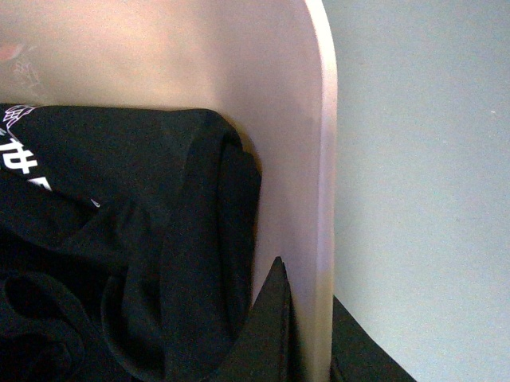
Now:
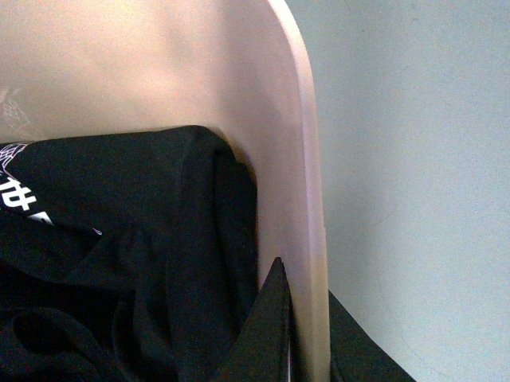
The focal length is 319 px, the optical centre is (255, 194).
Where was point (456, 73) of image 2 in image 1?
[393, 99]
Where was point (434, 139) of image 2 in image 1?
[378, 153]
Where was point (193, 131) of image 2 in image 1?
moved
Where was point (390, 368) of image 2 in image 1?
on the gripper
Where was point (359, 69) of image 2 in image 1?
hidden
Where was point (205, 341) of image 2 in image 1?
moved
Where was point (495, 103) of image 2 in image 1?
[427, 123]
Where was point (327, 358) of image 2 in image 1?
on the gripper
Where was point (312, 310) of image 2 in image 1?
on the gripper
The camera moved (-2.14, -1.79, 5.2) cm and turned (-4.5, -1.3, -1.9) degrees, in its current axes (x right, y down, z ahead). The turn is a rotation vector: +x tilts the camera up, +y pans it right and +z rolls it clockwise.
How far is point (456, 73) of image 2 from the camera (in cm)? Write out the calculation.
Match in image 1: (393, 99)
Lens distortion: small
With the camera's turn undone = (393, 99) rotated by (4.5, 1.3, 1.9) degrees = (409, 75)
Parallax in x = 409 - 456 = -47 px
Pixels from centre = 409 - 255 = 154 px
Depth = (focal length × move right - pixels from centre × move ahead) / parallax = (319 × (-2.14) - 154 × 5.2) / (-47) = (-682.66 - 800.8) / (-47) = -1483.46 / (-47) = 31.6 cm
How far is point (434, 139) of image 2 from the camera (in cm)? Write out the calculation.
Match in image 1: (378, 153)
Lens distortion: small
With the camera's turn undone = (378, 153) rotated by (4.5, 1.3, 1.9) degrees = (390, 131)
Parallax in x = 390 - 434 = -44 px
Pixels from centre = 390 - 255 = 135 px
Depth = (focal length × move right - pixels from centre × move ahead) / parallax = (319 × (-2.14) - 135 × 5.2) / (-44) = (-682.66 - 702) / (-44) = -1384.66 / (-44) = 31.5 cm
